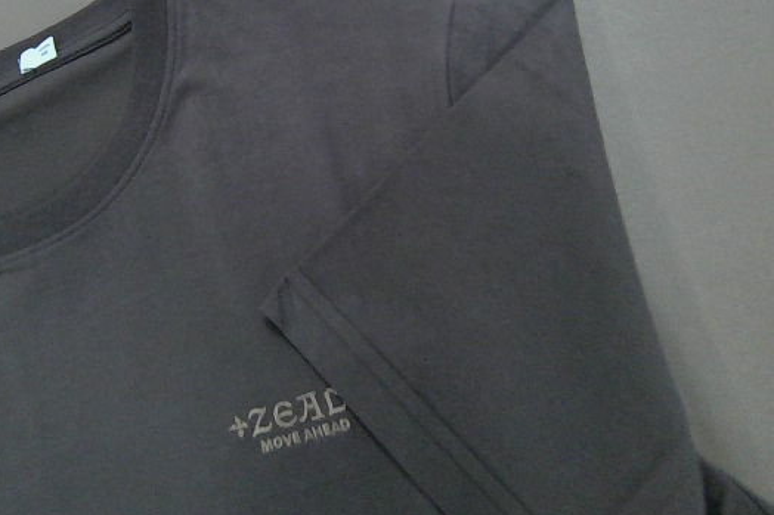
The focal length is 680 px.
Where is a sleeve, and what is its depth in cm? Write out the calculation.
Location: (470, 309)
Endpoints: (277, 326), (623, 231)
Apparent size = sqrt((623 - 277)**2 + (326 - 231)**2) = 359 px
Actual size ~ 13.3 cm
Depth = focal length * actual size / apparent size = 680 * 13.3 / 359 = 25.2 cm
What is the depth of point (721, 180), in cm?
24.5
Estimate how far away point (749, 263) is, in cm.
23.7
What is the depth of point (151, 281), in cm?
28.5
